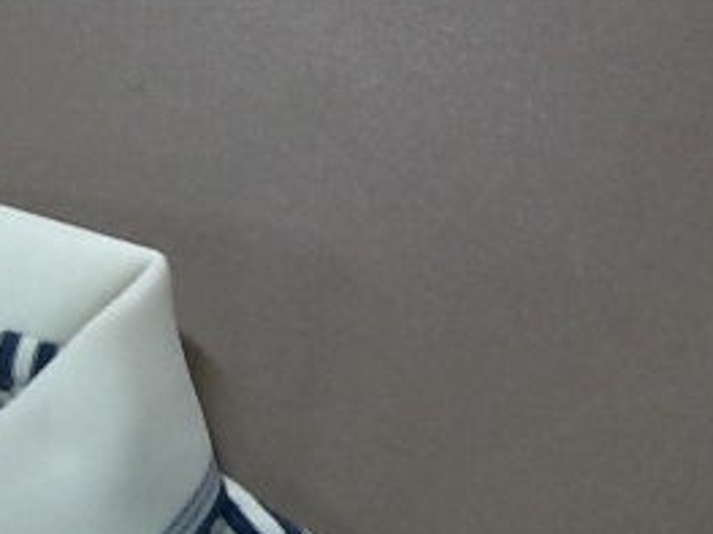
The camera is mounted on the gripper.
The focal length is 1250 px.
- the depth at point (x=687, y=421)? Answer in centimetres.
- Point (x=687, y=421) appears at a camera distance of 20.5cm.
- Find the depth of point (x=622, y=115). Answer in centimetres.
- Relative to the camera, point (x=622, y=115) sits at a depth of 22.2cm.
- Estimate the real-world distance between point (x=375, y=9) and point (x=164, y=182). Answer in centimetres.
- Point (x=164, y=182) lies at a distance from point (x=375, y=9) of about 5.1cm.
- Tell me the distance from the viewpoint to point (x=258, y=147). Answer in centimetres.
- The estimated depth of point (x=258, y=147) from the camera is 23.0cm.
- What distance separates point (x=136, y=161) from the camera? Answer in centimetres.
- From the lens, point (x=136, y=161) is about 23.3cm away.
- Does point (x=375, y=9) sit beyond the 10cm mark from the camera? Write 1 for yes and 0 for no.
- 1
